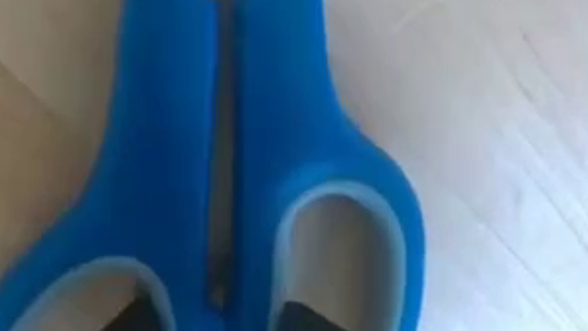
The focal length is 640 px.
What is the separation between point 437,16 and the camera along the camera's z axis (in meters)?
0.106

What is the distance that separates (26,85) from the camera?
3.55 inches

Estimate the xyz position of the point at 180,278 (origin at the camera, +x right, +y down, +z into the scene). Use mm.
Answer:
(-17, 17, 97)

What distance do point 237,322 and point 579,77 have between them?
0.224ft

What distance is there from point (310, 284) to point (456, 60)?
43mm

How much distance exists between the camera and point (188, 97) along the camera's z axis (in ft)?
0.302

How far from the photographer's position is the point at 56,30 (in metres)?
0.089

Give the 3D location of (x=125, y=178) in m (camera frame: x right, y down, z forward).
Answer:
(-0.025, 0.002, 0.092)

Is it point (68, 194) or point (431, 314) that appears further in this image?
point (431, 314)

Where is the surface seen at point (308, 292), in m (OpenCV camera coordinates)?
(0.002, 0.022, 0.114)

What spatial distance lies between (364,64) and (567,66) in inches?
1.35

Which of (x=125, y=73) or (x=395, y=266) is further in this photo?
(x=395, y=266)

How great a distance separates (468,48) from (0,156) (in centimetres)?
7.4

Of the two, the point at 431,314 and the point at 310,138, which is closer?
the point at 310,138

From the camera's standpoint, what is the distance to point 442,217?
0.118 m

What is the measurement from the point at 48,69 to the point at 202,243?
35 mm

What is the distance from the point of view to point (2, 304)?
94mm

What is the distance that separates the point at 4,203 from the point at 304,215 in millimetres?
49

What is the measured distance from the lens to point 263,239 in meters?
0.100

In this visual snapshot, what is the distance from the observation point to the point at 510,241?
0.405ft

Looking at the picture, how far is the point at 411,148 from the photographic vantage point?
11.2 centimetres
